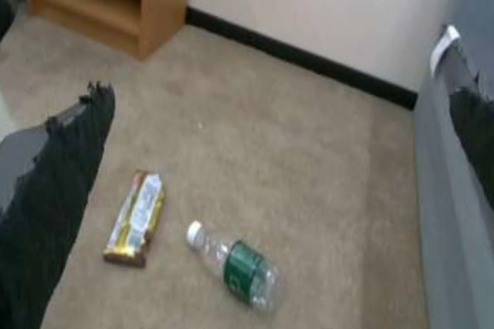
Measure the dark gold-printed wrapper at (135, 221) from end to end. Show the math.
Actual size ≈ 17.6 cm
Opposite edges: (122, 262), (152, 172)
Apparent size = √((152 − 122)² + (262 − 172)²) = 95 px
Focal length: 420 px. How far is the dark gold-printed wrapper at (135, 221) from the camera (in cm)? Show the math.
Distance from the camera = focal length × actual size / apparent size = 420 × 17.6 / 95 = 77.8 cm
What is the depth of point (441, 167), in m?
0.800
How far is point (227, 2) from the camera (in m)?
1.452
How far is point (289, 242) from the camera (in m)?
0.830
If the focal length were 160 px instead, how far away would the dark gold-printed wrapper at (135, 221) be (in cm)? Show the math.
Distance from the camera = focal length × actual size / apparent size = 160 × 17.6 / 95 = 29.6 cm
